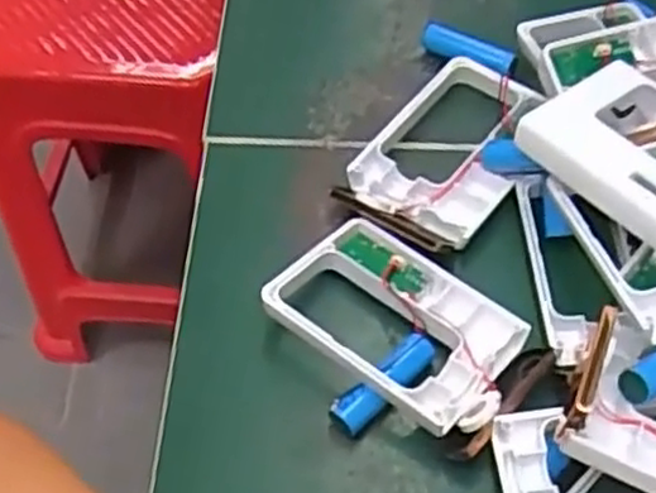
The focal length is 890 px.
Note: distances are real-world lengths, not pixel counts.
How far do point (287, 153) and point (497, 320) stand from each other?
14.0 cm

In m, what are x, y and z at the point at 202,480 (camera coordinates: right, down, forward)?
(-0.049, 0.093, 0.348)

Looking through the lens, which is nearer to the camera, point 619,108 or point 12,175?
point 619,108

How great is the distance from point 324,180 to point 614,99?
0.139 m

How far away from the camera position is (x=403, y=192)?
414mm

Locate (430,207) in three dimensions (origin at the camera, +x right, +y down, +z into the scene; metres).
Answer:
(0.048, -0.017, 0.411)

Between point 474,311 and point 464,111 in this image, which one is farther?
point 464,111

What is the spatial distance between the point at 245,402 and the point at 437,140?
16.1 cm

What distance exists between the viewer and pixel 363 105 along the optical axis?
454mm

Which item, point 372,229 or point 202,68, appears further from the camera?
point 202,68

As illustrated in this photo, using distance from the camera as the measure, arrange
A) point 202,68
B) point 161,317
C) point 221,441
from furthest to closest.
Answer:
point 161,317 > point 202,68 > point 221,441

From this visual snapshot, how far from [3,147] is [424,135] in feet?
2.090

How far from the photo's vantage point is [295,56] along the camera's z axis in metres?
0.553

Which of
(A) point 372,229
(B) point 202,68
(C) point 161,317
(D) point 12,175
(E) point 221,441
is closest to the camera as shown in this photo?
(E) point 221,441

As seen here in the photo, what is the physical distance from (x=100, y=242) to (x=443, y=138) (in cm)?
106.7

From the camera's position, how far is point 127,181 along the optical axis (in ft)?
4.386

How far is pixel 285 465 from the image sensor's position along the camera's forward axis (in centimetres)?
34.8

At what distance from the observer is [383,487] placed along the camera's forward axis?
34.0cm

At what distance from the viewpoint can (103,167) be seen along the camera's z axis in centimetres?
134.5

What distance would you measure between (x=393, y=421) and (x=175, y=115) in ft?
1.849

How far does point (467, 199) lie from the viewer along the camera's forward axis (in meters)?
0.411

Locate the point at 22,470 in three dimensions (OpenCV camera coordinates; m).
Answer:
(-0.098, 0.073, 0.290)

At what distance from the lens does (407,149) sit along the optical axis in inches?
17.34
